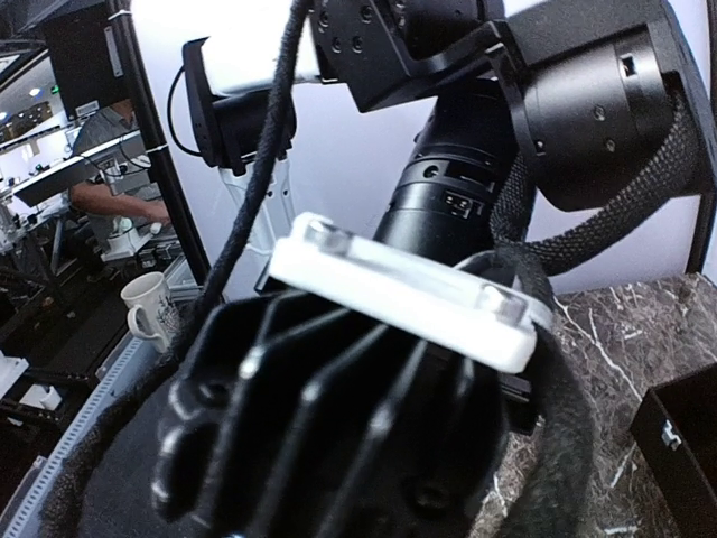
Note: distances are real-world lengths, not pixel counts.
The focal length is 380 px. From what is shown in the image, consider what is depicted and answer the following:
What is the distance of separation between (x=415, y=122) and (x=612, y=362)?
1.509 feet

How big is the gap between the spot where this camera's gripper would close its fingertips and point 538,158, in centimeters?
10.1

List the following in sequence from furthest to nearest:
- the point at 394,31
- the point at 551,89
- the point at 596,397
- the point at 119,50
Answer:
1. the point at 119,50
2. the point at 596,397
3. the point at 394,31
4. the point at 551,89

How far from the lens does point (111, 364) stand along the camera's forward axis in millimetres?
670

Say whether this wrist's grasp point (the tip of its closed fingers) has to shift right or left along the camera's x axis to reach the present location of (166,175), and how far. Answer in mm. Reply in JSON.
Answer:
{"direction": "left", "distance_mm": 323}

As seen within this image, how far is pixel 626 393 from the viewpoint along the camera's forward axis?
0.400 m

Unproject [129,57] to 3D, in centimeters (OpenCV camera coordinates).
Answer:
(-36.9, -35.8, 50.8)

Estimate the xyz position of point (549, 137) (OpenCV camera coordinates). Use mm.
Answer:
(57, -37, 94)

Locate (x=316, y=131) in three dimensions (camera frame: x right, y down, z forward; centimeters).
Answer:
(-4.9, -21.4, 56.9)

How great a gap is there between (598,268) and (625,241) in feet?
0.247

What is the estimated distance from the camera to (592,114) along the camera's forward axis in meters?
0.081

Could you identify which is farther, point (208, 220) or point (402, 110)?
point (208, 220)

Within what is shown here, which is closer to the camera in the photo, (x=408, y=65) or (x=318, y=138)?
(x=408, y=65)

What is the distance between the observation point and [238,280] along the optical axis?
743mm

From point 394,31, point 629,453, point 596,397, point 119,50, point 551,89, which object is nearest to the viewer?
point 551,89

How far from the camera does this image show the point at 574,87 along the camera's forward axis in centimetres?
8.2

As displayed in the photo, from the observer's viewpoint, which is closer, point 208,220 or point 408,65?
point 408,65

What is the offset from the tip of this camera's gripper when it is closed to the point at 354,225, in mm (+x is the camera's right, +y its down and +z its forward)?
(11, -126, 552)

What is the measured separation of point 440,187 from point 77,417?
28.84 inches

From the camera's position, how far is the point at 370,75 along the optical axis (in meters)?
0.131

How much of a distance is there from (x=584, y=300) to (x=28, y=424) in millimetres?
1072

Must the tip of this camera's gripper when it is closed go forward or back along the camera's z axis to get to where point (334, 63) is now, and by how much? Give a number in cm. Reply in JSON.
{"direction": "forward", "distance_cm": 4.8}

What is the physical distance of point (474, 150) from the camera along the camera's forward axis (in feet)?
0.420

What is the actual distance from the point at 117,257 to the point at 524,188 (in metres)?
1.316

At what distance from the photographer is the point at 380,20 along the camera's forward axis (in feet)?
0.375

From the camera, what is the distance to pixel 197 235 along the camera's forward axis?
27.37 inches
